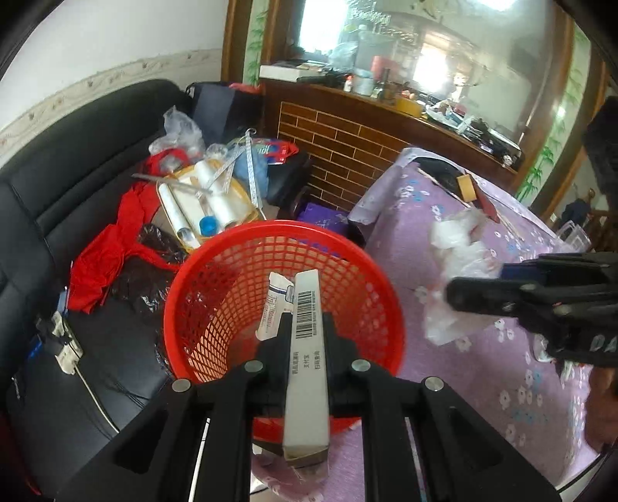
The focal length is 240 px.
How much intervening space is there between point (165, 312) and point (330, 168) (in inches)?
39.16

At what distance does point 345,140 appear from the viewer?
2.944 ft

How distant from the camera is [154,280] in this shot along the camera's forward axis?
0.54 metres

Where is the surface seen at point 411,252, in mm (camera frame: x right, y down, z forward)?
(147, -8, 314)

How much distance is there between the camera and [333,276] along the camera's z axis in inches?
10.64

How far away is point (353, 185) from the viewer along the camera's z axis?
101.9cm

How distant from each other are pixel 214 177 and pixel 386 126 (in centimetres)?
65.6

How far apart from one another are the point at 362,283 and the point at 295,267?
8.4 centimetres

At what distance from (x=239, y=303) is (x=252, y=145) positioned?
0.83 metres

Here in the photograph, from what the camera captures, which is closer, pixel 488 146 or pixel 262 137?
pixel 488 146

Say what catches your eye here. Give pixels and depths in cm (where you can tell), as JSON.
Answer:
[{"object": "black sofa", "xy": [77, 162]}, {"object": "flat white carton", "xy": [307, 371], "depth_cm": 7.9}, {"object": "red mesh basket", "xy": [232, 294]}, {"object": "crumpled paper label", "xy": [276, 305]}]

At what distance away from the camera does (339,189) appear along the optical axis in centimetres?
106.6

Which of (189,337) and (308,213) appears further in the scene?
(308,213)

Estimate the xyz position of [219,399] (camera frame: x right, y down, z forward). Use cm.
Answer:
(-2.7, 4.4, 6.1)

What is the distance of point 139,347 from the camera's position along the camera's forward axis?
45.0 cm

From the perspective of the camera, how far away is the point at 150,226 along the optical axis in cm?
61.3

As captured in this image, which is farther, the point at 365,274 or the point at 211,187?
the point at 211,187

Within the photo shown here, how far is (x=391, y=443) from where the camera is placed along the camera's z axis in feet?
0.14
